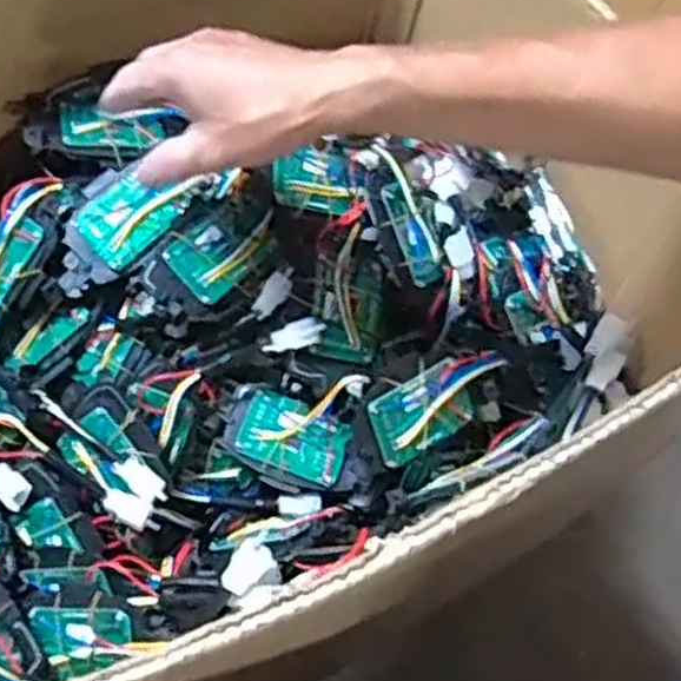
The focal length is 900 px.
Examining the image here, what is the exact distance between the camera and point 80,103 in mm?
684

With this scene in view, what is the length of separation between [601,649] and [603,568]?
0.234 ft

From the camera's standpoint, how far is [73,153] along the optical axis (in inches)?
26.06

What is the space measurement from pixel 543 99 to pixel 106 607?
0.403 meters

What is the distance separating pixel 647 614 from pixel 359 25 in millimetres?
596

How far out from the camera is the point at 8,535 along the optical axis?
0.618 metres

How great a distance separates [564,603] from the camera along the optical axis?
0.872 metres

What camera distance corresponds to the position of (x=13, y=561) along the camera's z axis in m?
0.612

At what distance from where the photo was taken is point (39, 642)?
1.939ft

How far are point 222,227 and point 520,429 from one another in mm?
257

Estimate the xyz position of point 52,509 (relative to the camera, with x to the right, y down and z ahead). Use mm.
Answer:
(-205, 119, 636)

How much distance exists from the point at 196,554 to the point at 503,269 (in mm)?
306

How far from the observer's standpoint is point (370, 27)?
0.802 meters

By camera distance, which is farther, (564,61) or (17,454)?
(17,454)

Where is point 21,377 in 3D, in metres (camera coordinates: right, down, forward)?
(-0.223, 0.025, 0.619)

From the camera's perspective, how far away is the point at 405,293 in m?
0.652

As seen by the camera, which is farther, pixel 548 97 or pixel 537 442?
pixel 537 442

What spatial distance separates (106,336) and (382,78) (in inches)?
12.93

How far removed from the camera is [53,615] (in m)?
0.590

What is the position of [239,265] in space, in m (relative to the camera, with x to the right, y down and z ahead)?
(-0.073, -0.054, 0.641)
